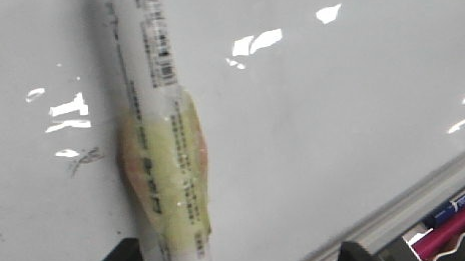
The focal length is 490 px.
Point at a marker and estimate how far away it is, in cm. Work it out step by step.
Position in the image: (163, 145)
Edge pixels: (122, 148), (200, 134)
Apparent size = √((200 - 122)² + (148 - 134)²) = 79 px
Actual size ≈ 2.5 cm
Distance from the camera = focal length × actual size / apparent size = 490 × 2.5 / 79 = 15.5 cm
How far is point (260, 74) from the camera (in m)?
0.192
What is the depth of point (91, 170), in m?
0.159
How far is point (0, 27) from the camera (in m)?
0.140
